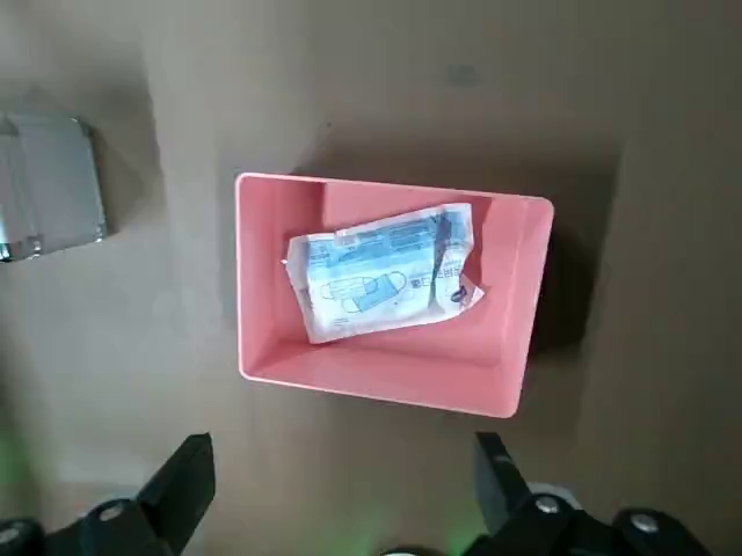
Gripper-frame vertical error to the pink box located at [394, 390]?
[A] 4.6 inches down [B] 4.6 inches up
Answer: A
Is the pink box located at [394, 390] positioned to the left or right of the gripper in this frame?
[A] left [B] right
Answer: B
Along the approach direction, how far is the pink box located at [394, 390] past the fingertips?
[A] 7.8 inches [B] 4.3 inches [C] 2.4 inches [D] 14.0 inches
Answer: D
